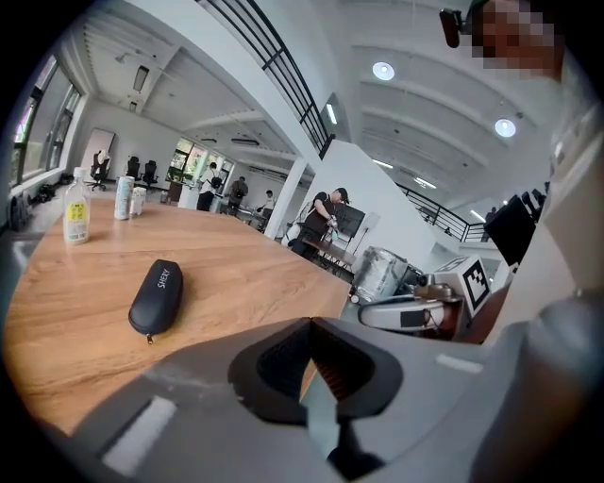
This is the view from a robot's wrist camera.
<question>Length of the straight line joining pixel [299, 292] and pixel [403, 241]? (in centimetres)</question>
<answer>Roughly 358.2 centimetres.</answer>
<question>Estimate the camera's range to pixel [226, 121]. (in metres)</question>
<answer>Roughly 2.398 metres.</answer>
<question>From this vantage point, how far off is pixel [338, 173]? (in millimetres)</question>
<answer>Roughly 3600 millimetres.</answer>
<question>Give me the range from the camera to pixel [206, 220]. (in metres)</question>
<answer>Roughly 0.672 metres.</answer>
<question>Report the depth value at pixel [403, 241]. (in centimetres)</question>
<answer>Roughly 310.7 centimetres.</answer>
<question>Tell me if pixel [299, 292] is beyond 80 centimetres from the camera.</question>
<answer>No.</answer>
